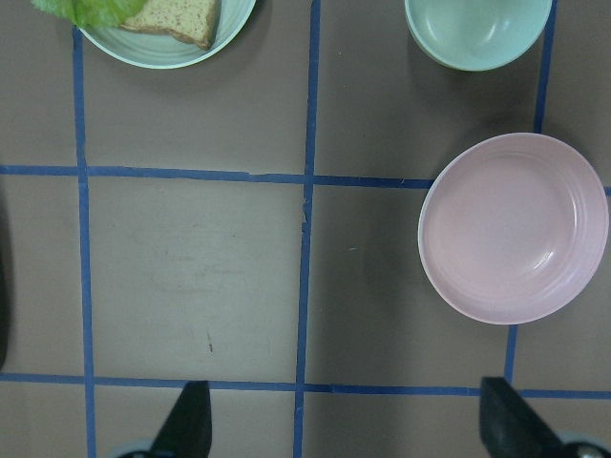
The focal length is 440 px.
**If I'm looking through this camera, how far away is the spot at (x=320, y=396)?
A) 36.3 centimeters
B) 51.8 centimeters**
B

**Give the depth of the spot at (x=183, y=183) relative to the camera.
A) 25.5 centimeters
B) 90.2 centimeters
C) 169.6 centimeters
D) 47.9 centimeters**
D

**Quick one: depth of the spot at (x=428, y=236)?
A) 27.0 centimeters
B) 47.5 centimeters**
B

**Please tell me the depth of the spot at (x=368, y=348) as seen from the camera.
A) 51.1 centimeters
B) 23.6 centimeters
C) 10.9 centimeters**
A

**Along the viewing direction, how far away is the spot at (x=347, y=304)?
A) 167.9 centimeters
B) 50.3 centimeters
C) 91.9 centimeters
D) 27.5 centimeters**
B

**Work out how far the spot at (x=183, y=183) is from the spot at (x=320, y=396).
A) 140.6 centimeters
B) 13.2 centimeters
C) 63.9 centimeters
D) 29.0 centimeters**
D

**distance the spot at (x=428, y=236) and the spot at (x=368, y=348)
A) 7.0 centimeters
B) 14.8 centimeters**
B

